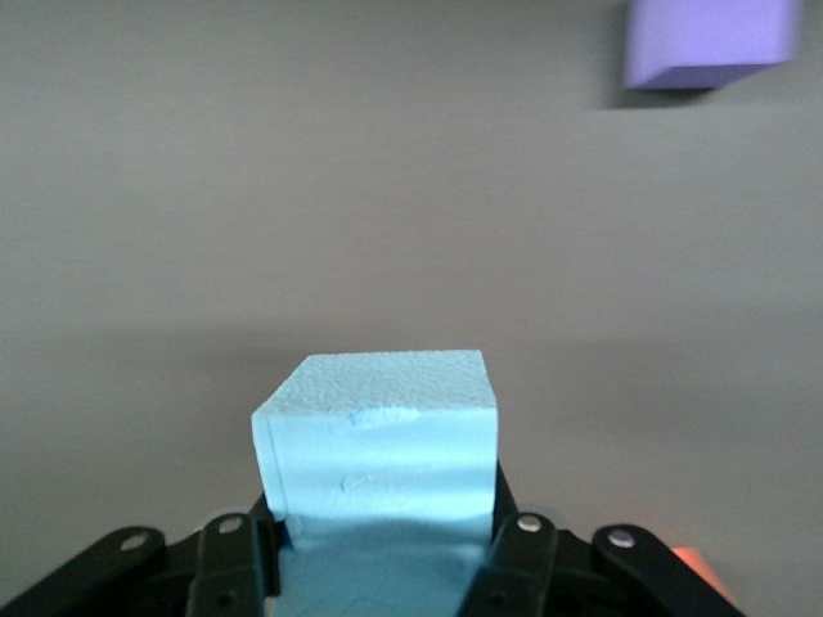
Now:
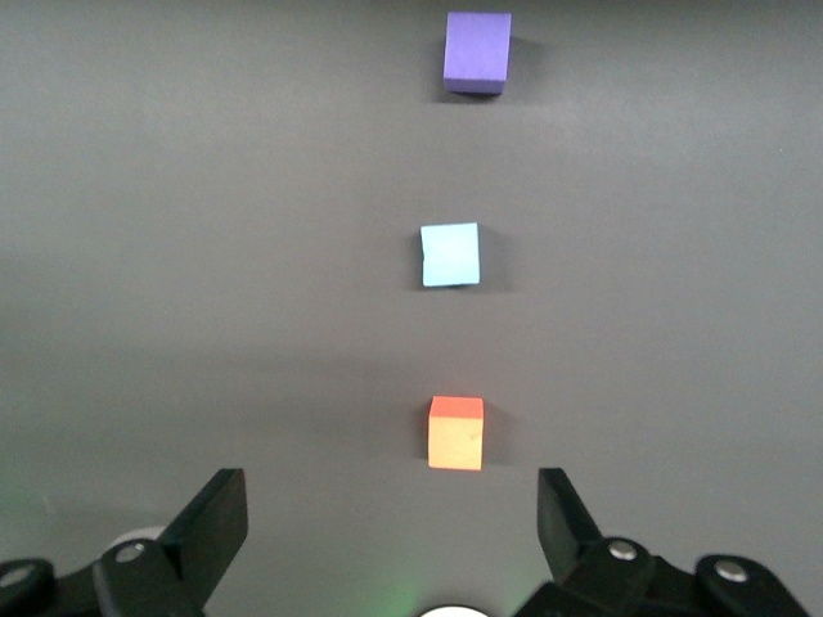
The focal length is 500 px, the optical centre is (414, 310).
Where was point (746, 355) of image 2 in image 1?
out of view
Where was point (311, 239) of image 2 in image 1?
[409, 335]
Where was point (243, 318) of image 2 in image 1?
hidden
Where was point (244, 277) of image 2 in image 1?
hidden
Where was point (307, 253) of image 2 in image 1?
hidden
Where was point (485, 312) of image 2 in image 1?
[688, 424]
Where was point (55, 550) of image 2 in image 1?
out of view
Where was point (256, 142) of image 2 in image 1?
[309, 186]
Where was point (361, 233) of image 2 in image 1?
[491, 319]
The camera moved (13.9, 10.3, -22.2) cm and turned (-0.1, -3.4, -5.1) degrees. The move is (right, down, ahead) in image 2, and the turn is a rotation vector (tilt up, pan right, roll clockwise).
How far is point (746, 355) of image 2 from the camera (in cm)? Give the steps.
Same point in image 1: out of view, so can't triangulate
Depth by eye ≈ 55.9 cm
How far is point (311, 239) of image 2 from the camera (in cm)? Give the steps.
Same point in image 1: (409, 335)
Lens distortion: small
Corrected for the turn = (409, 335) rotated by (0.1, 3.4, 5.1) degrees = (436, 335)
Shift in x = 436 − 311 = 125 px
Pixels from centre = 436 − 414 = 22 px
Depth = (focal length × move right − pixels from centre × move ahead) / shift = (500 × 13.9 − 22 × (-22.2)) / 125 = (6950 − (-488.4)) / 125 = 7438.4 / 125 = 59.5 cm
